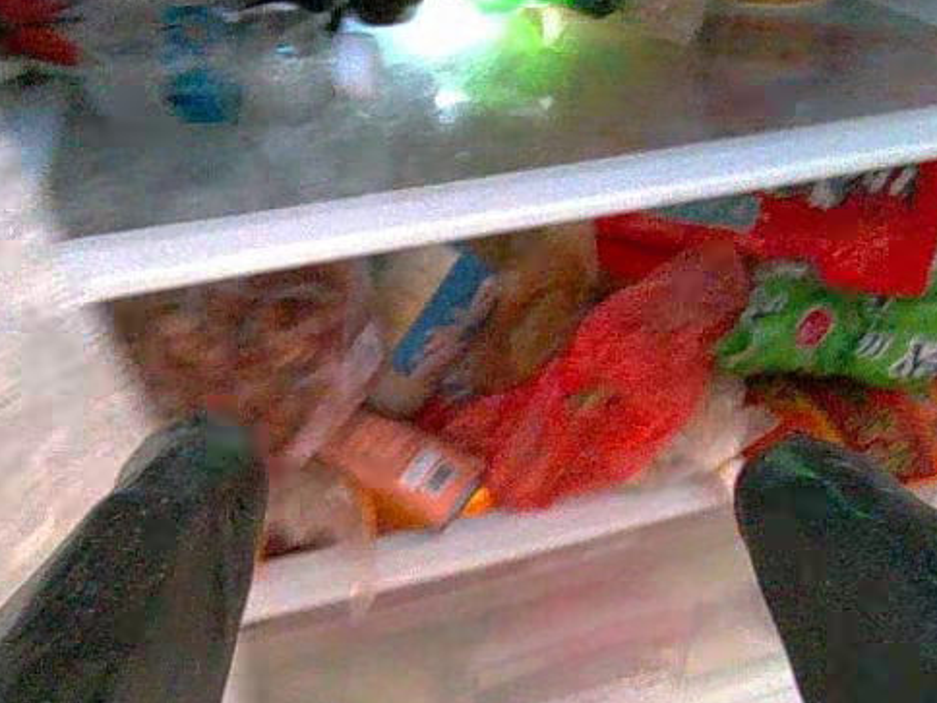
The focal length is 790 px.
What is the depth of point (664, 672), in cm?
51.9
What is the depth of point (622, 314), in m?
0.433
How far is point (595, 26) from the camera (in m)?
0.482
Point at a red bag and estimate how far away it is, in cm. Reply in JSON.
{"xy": [595, 415], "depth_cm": 44.4}
